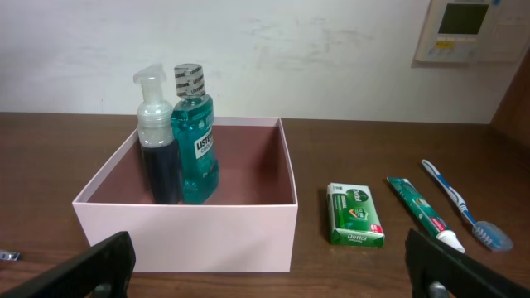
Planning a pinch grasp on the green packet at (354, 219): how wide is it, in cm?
6 cm or so.
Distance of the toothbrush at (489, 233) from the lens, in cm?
The toothbrush at (489, 233) sits about 31 cm away.
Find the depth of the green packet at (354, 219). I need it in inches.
Approximately 12 in.
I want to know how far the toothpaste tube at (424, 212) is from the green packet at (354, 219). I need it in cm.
Around 10 cm, point to point.
